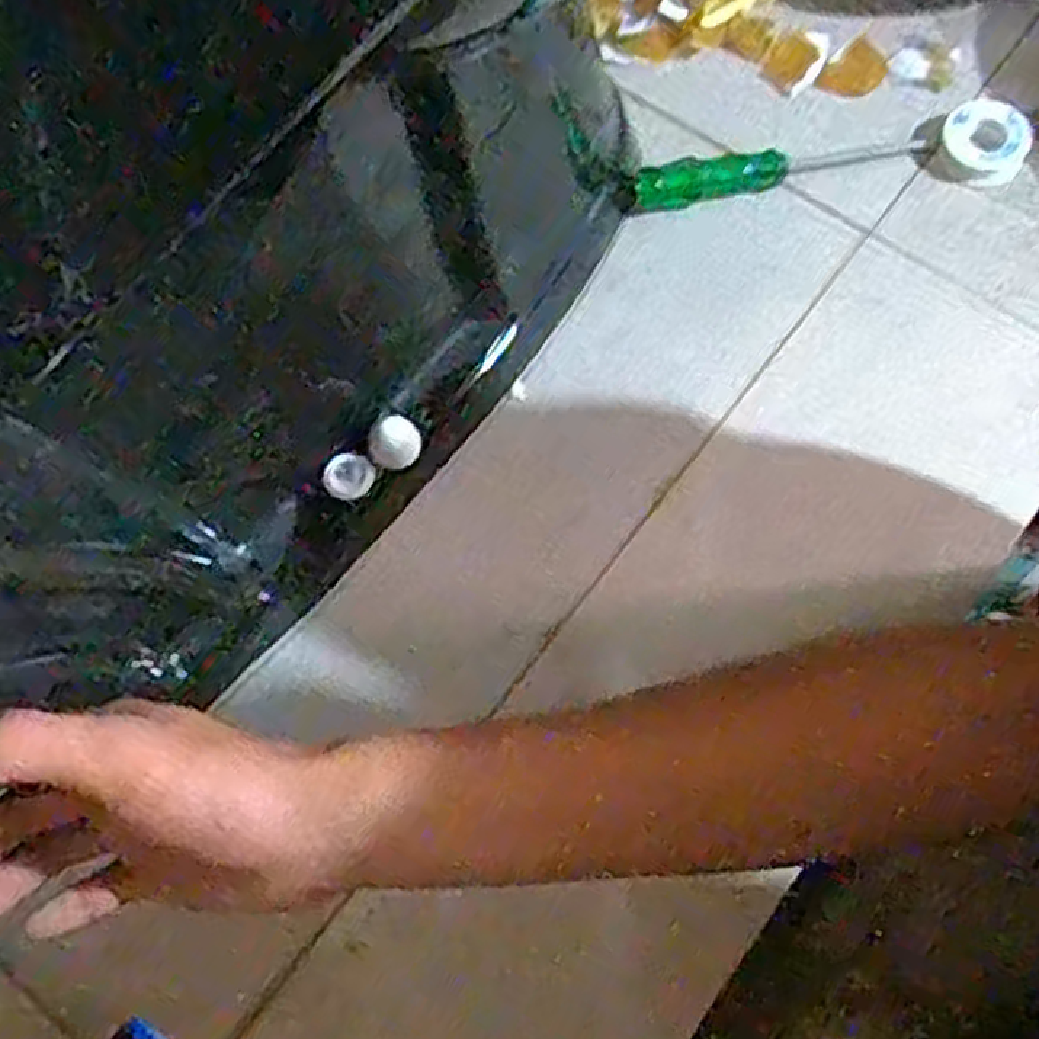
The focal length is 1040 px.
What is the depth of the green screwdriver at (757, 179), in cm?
63.6
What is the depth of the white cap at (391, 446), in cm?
54.3
